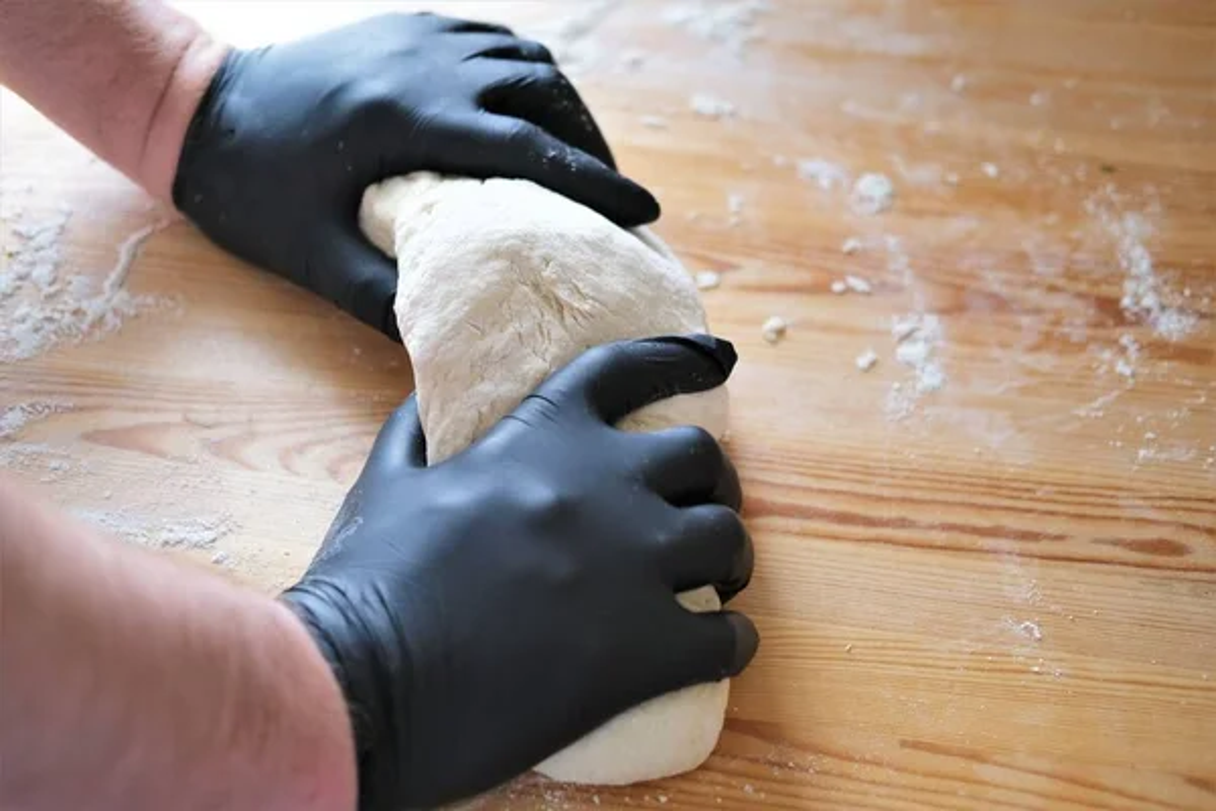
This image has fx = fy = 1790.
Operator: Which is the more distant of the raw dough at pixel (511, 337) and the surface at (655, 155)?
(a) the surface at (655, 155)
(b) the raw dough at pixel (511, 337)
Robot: (a)
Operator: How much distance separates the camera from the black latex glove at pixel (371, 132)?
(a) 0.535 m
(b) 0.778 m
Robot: (b)
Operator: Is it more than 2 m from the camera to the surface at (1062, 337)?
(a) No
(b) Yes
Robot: (a)
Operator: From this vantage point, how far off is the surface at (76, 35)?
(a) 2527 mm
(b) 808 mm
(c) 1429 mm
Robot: (b)
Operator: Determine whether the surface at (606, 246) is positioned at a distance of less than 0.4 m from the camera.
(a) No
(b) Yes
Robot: (a)
